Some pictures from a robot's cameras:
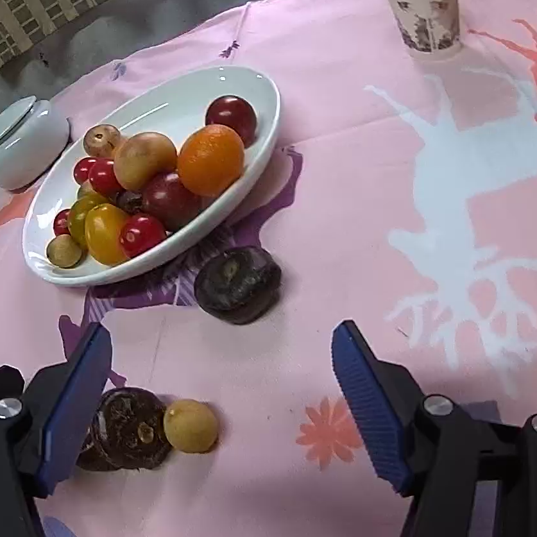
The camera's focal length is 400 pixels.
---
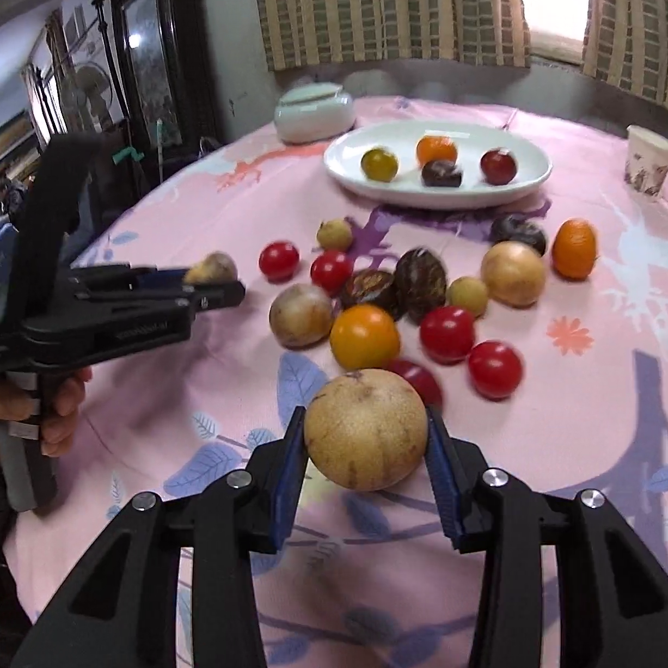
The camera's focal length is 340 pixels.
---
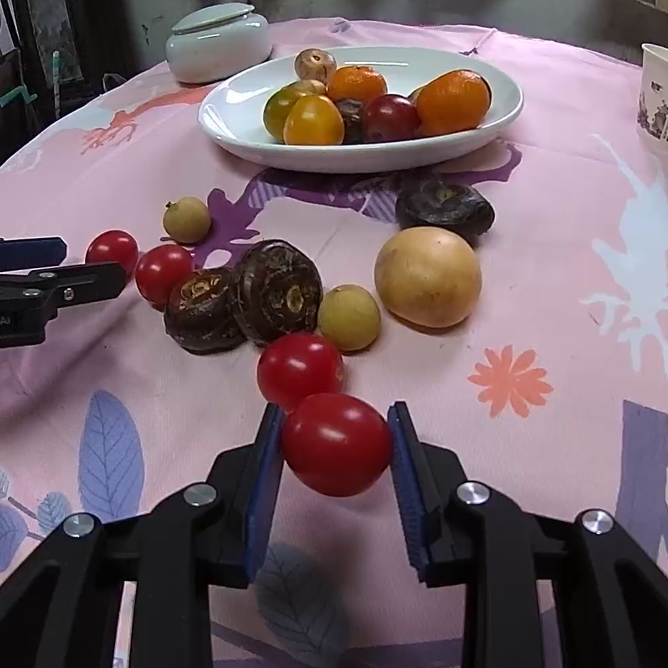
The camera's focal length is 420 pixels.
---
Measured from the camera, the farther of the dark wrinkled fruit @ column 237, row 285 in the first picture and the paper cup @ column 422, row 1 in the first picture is the paper cup.
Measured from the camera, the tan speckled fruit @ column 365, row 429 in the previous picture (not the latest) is 0.09m away.
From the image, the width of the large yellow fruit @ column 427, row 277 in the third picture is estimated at 0.04m.
